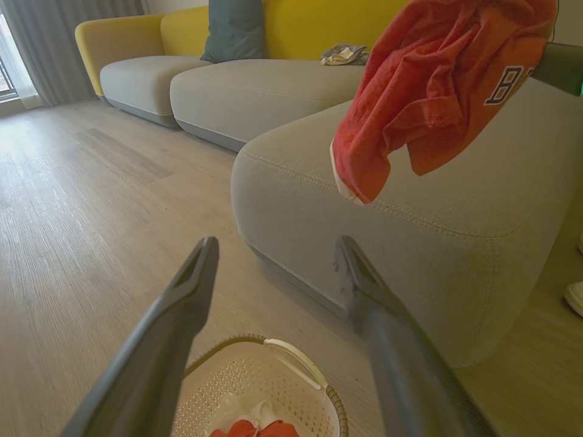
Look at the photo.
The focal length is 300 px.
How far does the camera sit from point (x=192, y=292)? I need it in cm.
Approx. 7.9 cm
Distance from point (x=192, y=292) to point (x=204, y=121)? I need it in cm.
Approx. 148.7 cm
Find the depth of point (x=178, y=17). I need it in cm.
Approx. 209.1 cm
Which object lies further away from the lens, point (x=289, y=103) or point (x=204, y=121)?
Point (x=204, y=121)
